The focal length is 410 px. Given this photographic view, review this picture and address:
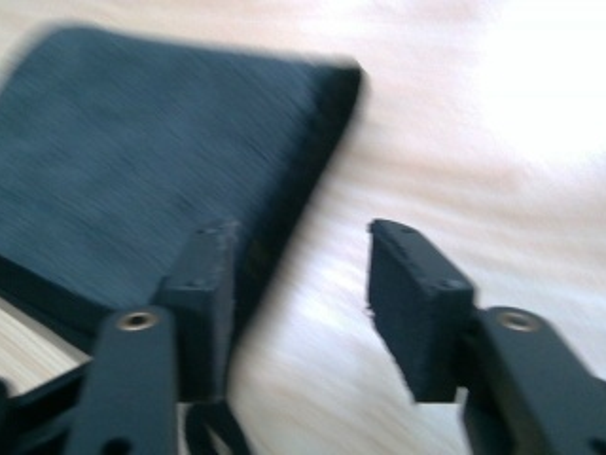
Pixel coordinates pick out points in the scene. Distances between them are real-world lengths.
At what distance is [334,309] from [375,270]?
0.059 meters

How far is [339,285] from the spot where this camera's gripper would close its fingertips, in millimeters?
48

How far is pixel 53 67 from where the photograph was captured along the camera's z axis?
0.216 m

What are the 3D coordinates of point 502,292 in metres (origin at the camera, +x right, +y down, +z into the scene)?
(0.068, 0.022, 0.146)

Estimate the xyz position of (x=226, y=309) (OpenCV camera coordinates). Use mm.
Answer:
(-16, 17, 82)

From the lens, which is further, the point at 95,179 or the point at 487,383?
the point at 95,179

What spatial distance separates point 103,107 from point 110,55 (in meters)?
0.035

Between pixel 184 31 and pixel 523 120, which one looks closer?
pixel 523 120

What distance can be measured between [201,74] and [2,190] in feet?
0.365

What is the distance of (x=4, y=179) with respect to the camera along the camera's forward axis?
0.190 m

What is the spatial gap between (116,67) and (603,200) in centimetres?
22.4

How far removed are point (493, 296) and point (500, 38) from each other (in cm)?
13.9

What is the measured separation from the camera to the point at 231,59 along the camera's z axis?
18.9cm

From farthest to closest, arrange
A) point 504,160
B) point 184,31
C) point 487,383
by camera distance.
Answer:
point 184,31, point 504,160, point 487,383

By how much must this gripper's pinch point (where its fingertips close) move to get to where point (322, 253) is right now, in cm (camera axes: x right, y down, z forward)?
(0.8, 0.4, 5.1)

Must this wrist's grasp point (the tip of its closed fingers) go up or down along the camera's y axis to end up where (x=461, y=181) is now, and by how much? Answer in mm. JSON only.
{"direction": "up", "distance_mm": 25}

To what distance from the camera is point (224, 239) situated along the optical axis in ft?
0.298

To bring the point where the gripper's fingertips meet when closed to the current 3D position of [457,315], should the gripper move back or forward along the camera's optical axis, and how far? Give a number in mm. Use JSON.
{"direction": "back", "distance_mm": 40}

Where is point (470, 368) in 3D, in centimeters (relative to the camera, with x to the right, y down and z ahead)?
(2.8, 2.4, 7.2)

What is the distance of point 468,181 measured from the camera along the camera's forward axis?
172 millimetres

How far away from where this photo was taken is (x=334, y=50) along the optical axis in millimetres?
229

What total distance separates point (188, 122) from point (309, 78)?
2.25 inches

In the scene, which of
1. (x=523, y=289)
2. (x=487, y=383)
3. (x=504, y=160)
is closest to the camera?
(x=487, y=383)

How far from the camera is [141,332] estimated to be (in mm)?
64

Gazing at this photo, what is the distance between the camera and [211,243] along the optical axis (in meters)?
0.088

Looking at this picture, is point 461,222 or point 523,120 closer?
point 461,222

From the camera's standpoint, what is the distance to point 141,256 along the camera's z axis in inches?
6.26
